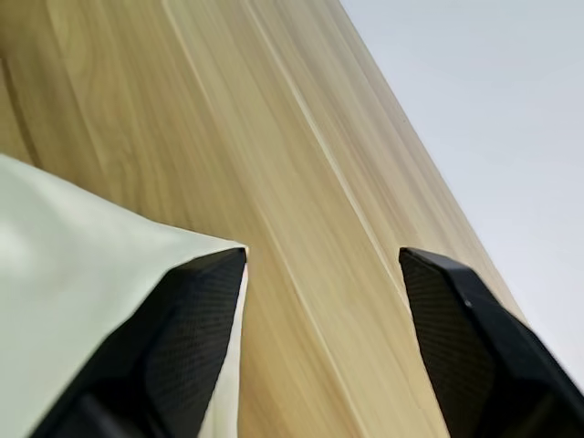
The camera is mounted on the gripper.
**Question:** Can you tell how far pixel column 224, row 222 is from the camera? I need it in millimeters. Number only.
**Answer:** 201

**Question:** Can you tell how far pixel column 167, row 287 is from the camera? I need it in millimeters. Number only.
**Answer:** 65

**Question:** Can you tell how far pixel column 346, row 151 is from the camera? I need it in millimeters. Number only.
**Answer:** 327

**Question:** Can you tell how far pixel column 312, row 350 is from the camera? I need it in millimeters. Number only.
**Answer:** 200

